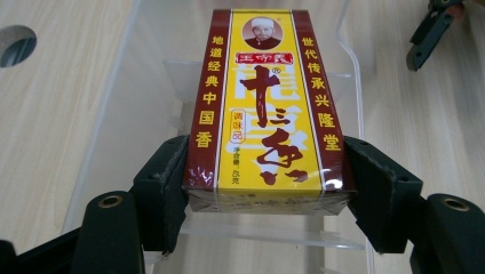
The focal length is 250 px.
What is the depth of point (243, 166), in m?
0.083
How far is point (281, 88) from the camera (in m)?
0.104
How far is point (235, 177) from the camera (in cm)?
8.1
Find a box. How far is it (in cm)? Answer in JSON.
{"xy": [264, 160], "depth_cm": 8.4}
